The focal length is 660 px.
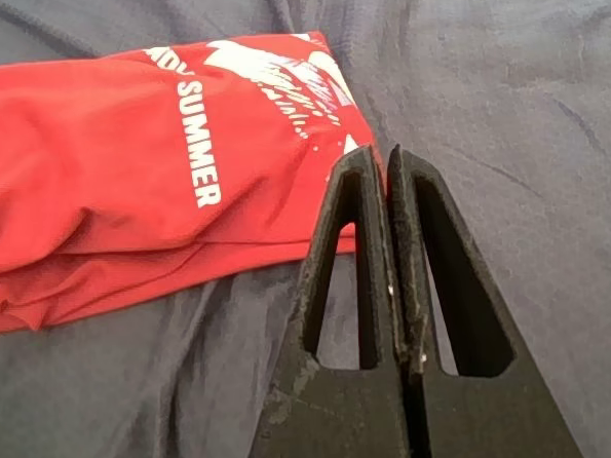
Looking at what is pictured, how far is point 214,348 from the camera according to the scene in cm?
29.4

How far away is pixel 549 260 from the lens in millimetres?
288

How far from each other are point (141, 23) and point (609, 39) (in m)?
0.331

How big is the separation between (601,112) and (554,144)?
4.4 centimetres

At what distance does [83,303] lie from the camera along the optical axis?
0.295 m

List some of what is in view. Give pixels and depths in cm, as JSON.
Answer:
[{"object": "garment", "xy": [2, 182], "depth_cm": 29.1}]

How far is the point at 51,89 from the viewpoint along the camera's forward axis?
12.43 inches

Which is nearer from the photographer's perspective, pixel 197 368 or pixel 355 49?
pixel 197 368

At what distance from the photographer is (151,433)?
0.302 metres

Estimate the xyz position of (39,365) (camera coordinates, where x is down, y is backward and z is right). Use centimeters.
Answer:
(6.3, -31.4, -12.4)

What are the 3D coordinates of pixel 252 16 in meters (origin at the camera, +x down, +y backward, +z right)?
(-0.158, -0.481, -0.040)

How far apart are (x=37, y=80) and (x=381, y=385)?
0.298 metres

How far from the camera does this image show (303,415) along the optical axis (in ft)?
0.260

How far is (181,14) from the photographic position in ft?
1.617

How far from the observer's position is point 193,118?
0.940 ft

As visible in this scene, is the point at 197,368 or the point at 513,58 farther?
the point at 513,58

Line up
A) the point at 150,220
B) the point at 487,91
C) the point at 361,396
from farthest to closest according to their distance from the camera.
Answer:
the point at 487,91
the point at 150,220
the point at 361,396

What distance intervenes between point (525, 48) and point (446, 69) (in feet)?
0.196
